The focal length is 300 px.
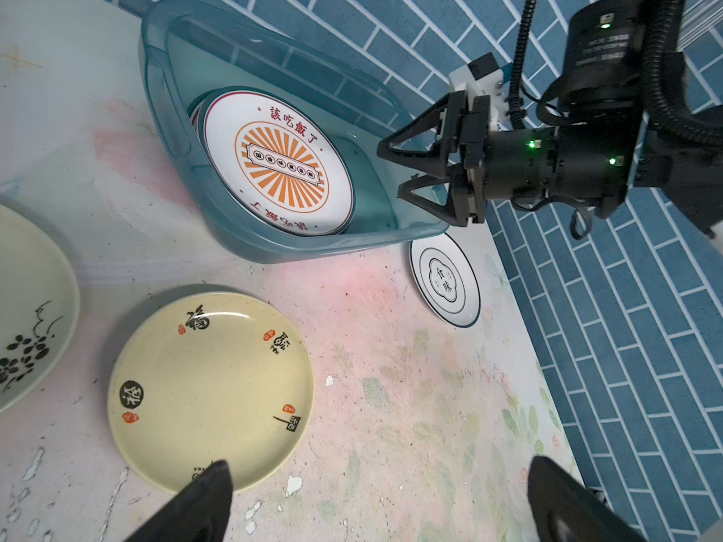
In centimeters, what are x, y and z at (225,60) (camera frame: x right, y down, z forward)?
(-17.5, -25.3, 42.2)

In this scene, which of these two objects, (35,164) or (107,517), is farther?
(35,164)

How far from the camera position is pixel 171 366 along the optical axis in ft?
0.806

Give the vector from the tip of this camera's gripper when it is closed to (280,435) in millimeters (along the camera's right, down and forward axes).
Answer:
(-78, 82, 178)

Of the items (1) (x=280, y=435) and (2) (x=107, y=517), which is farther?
(1) (x=280, y=435)

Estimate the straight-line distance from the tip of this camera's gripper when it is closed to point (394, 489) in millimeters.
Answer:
283

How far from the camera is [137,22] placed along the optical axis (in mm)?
365

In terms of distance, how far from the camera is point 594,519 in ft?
0.208

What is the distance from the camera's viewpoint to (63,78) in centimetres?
29.3

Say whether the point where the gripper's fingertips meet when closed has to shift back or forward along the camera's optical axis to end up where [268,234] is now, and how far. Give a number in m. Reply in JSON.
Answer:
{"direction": "forward", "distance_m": 0.162}

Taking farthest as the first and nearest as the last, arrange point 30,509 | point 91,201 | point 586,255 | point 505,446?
point 586,255, point 505,446, point 91,201, point 30,509

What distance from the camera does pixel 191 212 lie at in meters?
0.312

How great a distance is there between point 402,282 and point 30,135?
394 mm

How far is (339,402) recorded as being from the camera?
32.1 centimetres

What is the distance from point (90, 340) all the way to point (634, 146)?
0.407 m

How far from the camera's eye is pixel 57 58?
11.70 inches

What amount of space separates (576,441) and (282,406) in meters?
0.698

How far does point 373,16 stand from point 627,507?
942 mm

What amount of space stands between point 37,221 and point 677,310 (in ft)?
2.890

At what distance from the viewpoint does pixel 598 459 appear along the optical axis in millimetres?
596

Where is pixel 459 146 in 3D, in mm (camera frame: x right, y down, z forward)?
(82, -96, 253)

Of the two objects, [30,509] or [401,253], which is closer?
[30,509]

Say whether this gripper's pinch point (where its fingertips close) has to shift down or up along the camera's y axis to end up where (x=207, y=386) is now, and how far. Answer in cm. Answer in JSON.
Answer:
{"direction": "down", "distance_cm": 3.4}

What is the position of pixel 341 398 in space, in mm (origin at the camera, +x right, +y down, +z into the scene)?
(-21, 131, 325)

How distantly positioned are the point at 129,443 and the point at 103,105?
280mm

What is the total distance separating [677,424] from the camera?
51.2cm

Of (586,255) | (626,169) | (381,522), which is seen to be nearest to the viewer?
(626,169)
